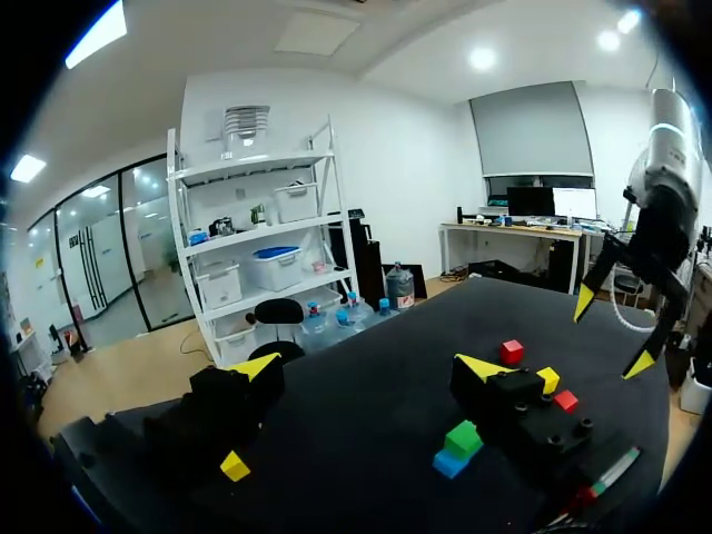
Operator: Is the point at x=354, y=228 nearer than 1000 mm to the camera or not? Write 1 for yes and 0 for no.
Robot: 0
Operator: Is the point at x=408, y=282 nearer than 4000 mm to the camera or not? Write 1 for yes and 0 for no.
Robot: 1
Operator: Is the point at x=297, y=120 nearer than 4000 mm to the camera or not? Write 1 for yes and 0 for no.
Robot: 1
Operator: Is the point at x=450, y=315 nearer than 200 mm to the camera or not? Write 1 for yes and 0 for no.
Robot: 0
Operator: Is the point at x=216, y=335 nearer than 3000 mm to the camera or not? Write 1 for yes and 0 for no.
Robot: 1
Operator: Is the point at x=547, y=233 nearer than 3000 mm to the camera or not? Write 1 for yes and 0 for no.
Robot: 1
